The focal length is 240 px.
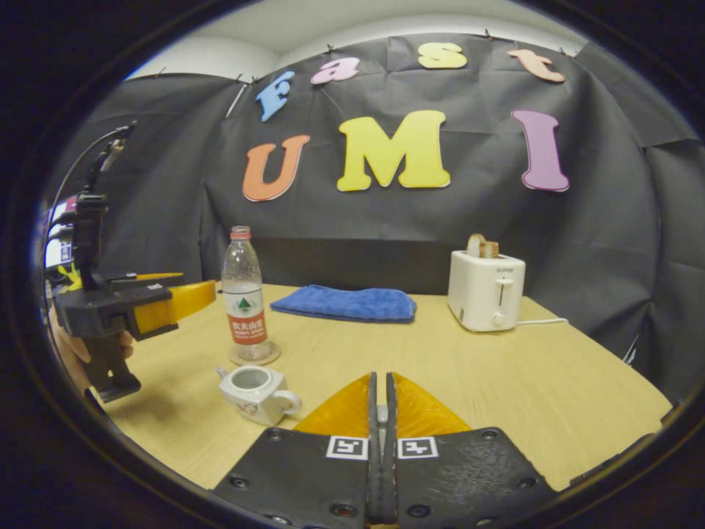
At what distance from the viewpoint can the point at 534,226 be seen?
0.541 metres

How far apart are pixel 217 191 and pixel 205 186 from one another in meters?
0.129

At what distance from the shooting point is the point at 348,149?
0.772 metres

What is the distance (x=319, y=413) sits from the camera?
3.47 inches

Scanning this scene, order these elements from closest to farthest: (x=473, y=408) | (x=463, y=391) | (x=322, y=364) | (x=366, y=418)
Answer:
1. (x=366, y=418)
2. (x=473, y=408)
3. (x=463, y=391)
4. (x=322, y=364)

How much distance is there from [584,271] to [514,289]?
36.2 cm

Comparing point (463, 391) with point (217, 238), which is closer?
point (463, 391)

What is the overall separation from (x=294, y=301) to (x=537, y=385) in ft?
1.910

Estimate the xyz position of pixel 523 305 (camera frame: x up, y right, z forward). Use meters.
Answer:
(-0.120, 0.481, 0.553)

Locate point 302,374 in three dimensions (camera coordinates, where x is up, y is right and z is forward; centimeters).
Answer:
(-17.9, -7.7, 31.7)

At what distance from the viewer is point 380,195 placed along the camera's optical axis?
0.742 metres

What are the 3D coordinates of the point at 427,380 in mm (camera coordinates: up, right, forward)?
(-181, 102, 287)

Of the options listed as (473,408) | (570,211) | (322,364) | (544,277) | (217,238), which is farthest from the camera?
(217,238)

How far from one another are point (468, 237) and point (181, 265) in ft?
4.171

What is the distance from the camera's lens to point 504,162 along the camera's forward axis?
0.539 meters

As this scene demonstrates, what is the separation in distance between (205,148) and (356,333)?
130.3cm

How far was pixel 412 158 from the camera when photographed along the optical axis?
26.64 inches

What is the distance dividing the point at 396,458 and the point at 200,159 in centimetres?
143.5

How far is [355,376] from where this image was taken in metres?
0.313

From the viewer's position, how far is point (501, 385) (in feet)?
0.792

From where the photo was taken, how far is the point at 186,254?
3.401 ft

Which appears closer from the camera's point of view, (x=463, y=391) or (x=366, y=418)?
(x=366, y=418)

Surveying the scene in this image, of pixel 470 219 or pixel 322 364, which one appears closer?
pixel 322 364
